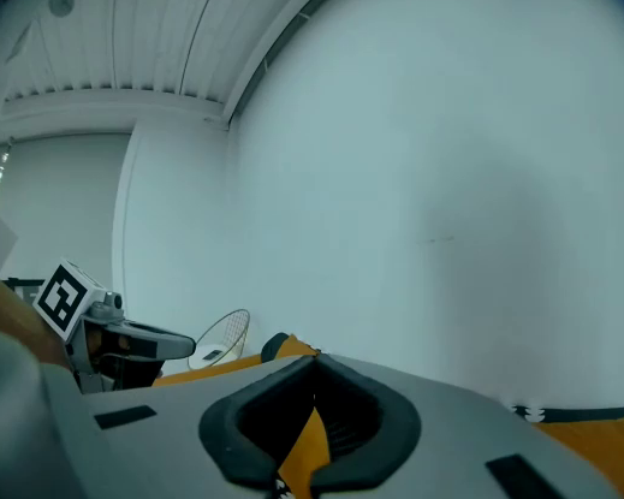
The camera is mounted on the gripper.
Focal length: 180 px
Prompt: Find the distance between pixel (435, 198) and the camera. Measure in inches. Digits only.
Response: 14.9

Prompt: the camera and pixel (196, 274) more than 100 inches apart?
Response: No.

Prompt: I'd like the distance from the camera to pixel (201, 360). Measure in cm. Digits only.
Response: 95.8

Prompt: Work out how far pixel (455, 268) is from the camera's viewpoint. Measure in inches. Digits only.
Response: 13.4

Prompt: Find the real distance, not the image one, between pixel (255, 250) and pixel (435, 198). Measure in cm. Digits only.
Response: 104.3

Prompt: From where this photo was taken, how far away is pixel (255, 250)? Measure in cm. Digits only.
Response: 117.1

